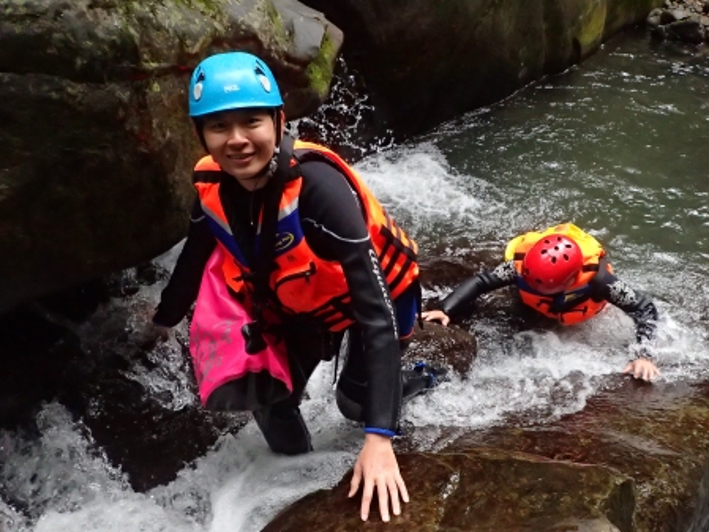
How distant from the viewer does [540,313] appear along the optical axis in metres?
4.80

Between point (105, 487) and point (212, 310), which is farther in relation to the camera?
point (105, 487)

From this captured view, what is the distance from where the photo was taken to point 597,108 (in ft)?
27.6

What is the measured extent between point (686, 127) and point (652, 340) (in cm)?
458

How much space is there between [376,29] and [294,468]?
15.1ft

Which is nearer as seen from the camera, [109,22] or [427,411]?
[109,22]

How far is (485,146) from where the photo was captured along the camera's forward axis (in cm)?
759

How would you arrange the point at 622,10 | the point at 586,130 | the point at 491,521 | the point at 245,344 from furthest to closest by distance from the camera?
the point at 622,10, the point at 586,130, the point at 245,344, the point at 491,521

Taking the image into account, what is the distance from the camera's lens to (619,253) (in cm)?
578

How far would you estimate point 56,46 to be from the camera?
3.03m

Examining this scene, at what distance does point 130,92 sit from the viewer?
3309 mm

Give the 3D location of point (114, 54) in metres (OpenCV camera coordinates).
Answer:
(-1.05, -0.92, 3.22)

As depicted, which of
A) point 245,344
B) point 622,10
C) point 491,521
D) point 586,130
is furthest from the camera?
point 622,10

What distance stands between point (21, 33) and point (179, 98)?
0.81 metres

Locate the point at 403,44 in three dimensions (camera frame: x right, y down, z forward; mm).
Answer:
(483, -2173, 7134)

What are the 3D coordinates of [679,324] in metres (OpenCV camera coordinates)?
(2.16, 0.39, 4.75)

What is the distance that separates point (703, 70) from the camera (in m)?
9.51

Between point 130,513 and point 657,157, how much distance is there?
613 cm

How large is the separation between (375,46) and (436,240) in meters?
2.24

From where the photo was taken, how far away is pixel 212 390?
2.88 meters

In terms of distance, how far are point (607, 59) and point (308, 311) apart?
839 centimetres

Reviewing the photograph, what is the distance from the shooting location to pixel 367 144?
7302 mm

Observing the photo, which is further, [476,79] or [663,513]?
[476,79]
